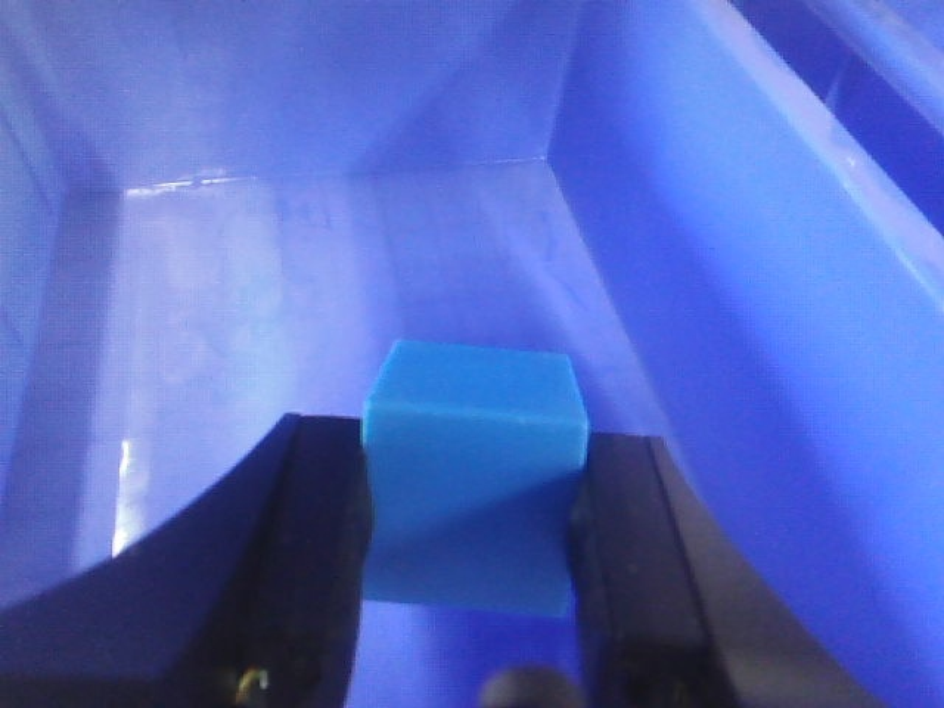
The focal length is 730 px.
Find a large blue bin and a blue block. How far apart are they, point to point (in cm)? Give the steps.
Large blue bin: pixel (254, 192), depth ≈ 45.9 cm
Blue block: pixel (477, 431), depth ≈ 10.3 cm
Offset across the image ≈ 15.9 cm
Depth offset = 45.9 - 10.3 = 35.6 cm
Total distance = √(offset across the image² + depth offset²) = √(15.9² + 35.6²) = 39.0 cm
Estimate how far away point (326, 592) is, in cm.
7.6
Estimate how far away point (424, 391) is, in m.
0.11
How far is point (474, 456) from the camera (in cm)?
10.5
